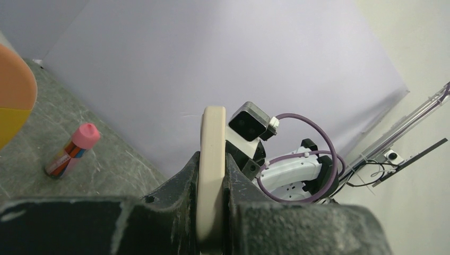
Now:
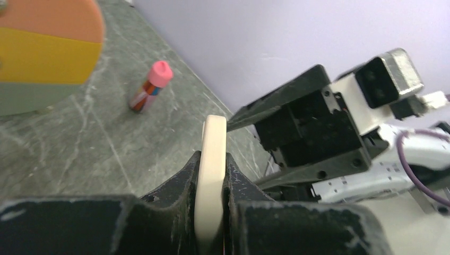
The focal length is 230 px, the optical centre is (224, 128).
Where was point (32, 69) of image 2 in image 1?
out of view
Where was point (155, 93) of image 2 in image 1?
[79, 155]
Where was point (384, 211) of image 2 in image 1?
hidden
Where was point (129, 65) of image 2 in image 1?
[43, 127]
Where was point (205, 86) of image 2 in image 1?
[127, 144]
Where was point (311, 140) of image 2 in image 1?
hidden
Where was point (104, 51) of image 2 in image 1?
hidden
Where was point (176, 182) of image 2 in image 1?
on the gripper
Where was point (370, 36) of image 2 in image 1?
[264, 97]
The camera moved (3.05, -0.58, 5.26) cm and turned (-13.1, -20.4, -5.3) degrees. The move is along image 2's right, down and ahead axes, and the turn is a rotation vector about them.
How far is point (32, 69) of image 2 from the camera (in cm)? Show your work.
Match in image 1: out of view, so can't triangulate
Depth by eye: about 27.2 cm
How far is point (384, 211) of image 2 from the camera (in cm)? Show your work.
Match in image 1: hidden, so can't triangulate
Depth by eye: about 101.9 cm
